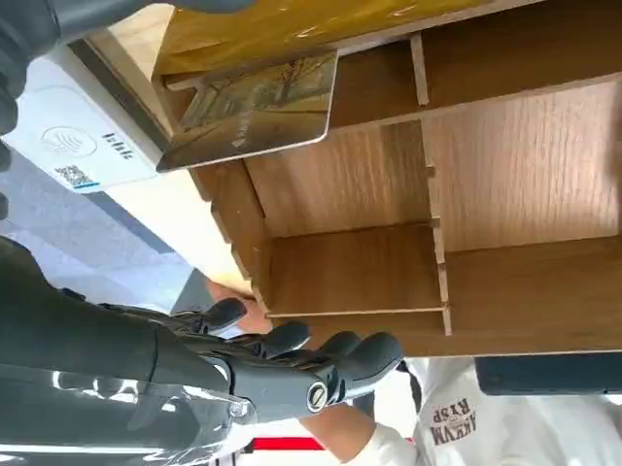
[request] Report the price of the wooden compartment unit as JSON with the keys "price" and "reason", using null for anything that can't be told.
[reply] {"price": null, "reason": "The photo doesn't show what it costs."}
[request] Quick sanity check: the card located at (253, 109) more than 3 inches out from the camera?
[reply] yes
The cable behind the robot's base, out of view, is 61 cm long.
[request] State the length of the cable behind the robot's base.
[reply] 61 cm
[request] Check which of the point at (524, 125) and the point at (344, 96) is farther from the camera. Tell me briefly.
[reply] The point at (524, 125) is deeper.
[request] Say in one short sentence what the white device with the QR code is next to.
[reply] The white device is next to the wooden compartment unit.
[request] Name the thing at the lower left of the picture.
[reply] A dark grey robotic hand
[request] distance from camera to the point at (71, 107)? Report lengths in inches. No need to be exact. Tell me briefly.
[reply] Approximately 9 inches.
